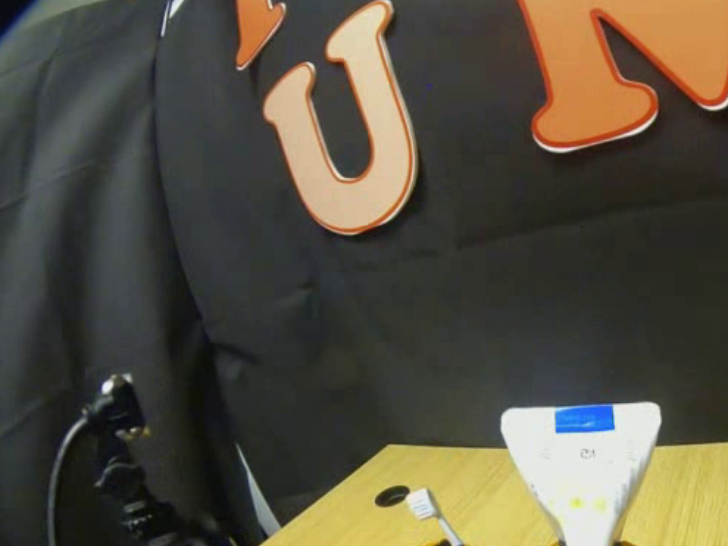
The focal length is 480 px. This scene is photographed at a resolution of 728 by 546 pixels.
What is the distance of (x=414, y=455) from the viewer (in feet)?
2.320

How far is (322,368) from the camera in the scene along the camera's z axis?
2.684 ft

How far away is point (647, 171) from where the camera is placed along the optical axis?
0.361 meters

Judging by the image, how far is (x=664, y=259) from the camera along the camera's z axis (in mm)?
374

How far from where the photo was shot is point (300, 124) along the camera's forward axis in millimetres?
688

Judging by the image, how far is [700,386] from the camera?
0.380m

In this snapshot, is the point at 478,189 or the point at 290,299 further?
the point at 290,299

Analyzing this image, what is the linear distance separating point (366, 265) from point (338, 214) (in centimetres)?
9.5

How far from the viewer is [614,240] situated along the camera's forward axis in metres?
0.406

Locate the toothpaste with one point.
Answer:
(583, 473)

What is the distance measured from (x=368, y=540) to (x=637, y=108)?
0.616 meters

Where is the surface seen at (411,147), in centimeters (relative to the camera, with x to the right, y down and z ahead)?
(4.5, -16.8, 55.0)

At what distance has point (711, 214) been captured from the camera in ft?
1.077

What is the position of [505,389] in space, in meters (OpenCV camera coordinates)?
(0.178, 0.170, 0.567)

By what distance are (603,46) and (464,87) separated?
0.160 m

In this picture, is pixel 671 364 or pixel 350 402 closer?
pixel 671 364

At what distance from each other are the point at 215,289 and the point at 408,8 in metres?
0.643

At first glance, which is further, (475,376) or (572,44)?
(475,376)
